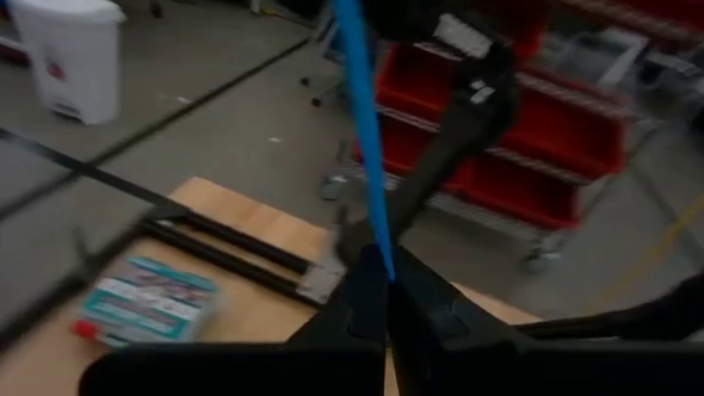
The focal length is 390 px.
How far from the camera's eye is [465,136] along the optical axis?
485 mm

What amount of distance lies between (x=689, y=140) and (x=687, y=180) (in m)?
1.520

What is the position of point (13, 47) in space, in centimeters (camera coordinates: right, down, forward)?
(-210.4, -93.8, 235.1)

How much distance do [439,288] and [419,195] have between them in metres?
0.443

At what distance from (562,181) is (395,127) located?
0.899m

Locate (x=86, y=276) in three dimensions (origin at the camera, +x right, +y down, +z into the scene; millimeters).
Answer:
(-375, 111, 537)

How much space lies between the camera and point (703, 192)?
12.835ft

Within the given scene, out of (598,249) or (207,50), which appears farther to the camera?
(207,50)

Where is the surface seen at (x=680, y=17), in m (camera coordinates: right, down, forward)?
(1.162, -0.639, 1.363)

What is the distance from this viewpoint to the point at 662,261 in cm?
261.1

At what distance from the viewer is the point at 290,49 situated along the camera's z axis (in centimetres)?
401.4

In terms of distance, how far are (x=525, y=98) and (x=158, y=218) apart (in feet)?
5.536

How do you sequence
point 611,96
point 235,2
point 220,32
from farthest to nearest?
point 235,2 → point 220,32 → point 611,96

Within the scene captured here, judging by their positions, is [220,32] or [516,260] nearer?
[516,260]

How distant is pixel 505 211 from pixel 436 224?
42.0 centimetres

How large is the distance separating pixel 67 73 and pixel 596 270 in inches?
123.55

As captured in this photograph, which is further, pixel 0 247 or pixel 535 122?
pixel 535 122

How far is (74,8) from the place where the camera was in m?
1.766

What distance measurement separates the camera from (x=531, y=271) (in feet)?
7.016

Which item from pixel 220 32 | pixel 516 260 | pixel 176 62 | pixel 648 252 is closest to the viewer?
pixel 516 260

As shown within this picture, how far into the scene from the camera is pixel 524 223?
1.979 m

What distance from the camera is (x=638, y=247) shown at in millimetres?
2690

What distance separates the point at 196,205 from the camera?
0.729 meters
